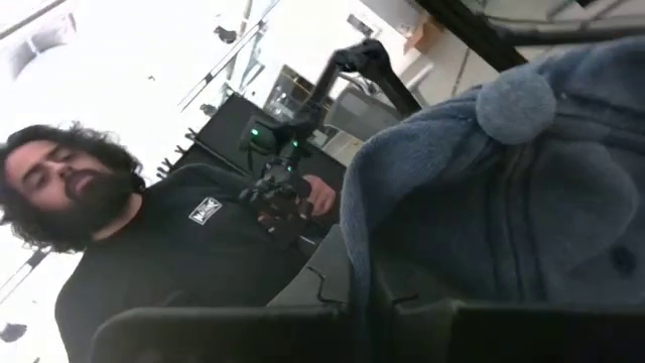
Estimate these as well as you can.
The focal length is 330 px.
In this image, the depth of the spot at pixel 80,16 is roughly 2698 millimetres.
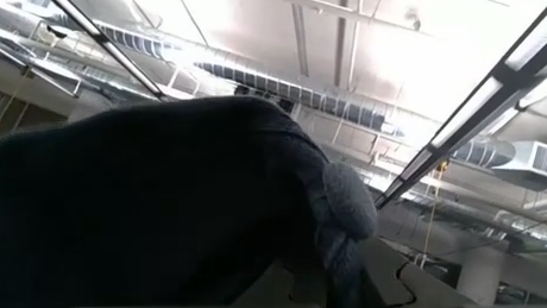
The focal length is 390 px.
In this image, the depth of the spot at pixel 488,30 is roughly 2574 millimetres.
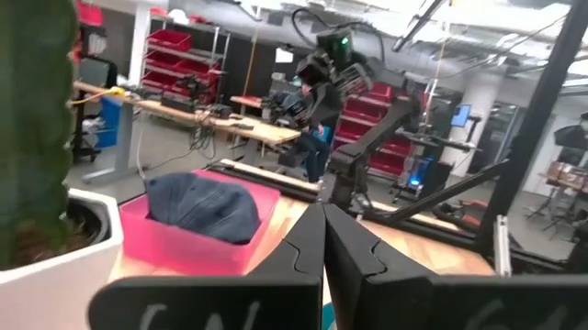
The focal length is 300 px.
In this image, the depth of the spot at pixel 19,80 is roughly 167 millimetres.
